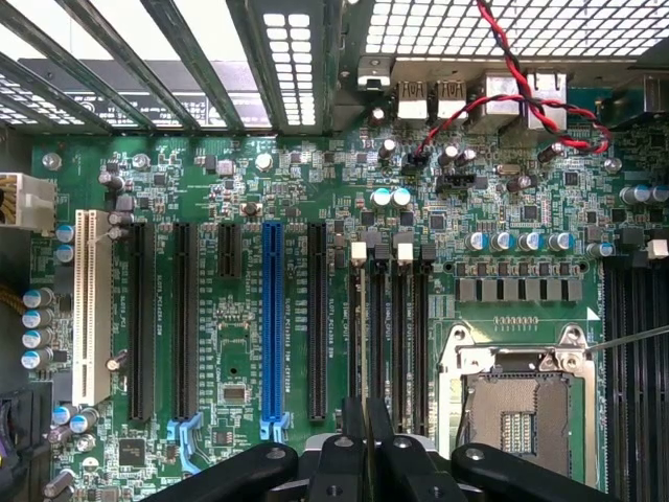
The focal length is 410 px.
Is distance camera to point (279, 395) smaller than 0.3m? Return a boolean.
true
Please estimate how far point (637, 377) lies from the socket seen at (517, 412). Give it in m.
approximately 0.061m
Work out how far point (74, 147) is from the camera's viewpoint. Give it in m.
approximately 0.195m
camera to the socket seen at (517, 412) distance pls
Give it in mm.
approximately 195mm
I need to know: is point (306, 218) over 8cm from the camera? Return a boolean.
true
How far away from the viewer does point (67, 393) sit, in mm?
approximately 188mm
